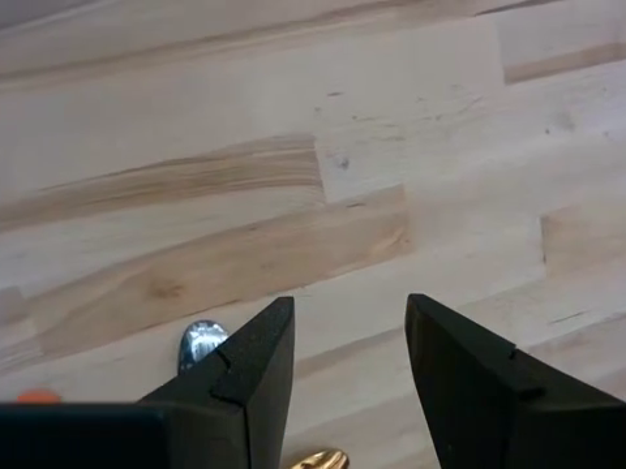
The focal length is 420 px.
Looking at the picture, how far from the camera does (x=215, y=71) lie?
21.9 centimetres

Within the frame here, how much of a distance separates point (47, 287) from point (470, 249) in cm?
24.3

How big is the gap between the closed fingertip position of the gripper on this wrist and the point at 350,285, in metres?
0.145

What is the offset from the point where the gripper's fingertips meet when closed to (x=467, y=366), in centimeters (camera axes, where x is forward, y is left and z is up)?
(-3.8, -1.6, -0.2)

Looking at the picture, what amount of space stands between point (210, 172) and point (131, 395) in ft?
0.427

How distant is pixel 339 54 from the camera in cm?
23.4

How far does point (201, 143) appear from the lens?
22.3 centimetres

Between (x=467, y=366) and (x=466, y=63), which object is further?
(x=466, y=63)

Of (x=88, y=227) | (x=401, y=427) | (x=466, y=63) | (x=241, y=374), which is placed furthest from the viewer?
(x=401, y=427)

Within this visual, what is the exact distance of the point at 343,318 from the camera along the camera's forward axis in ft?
0.836

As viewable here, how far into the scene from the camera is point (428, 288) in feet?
0.873

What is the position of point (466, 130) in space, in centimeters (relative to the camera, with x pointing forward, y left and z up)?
(25.9, -9.4, 6.3)

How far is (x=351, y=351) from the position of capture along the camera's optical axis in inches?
10.19

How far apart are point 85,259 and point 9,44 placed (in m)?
0.107

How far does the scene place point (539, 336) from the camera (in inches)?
11.50

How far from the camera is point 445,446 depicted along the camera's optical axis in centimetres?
8.3

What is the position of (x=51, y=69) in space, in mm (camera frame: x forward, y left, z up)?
(202, 126, 79)

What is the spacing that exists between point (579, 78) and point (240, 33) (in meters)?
0.218

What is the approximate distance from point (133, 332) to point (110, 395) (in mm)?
37

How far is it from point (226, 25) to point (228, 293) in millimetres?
142

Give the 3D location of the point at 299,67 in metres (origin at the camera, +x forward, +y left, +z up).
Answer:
(0.230, 0.007, 0.091)

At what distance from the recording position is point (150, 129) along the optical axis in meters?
0.216

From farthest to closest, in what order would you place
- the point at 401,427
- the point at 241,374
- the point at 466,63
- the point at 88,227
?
1. the point at 401,427
2. the point at 466,63
3. the point at 88,227
4. the point at 241,374

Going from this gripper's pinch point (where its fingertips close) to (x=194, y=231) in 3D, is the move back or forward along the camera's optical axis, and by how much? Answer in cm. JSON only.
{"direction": "forward", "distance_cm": 11.8}

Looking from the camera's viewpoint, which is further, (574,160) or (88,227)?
(574,160)

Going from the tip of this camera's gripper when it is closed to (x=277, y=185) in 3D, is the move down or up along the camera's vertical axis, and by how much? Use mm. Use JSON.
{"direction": "up", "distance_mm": 47}

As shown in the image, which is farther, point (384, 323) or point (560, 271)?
point (560, 271)
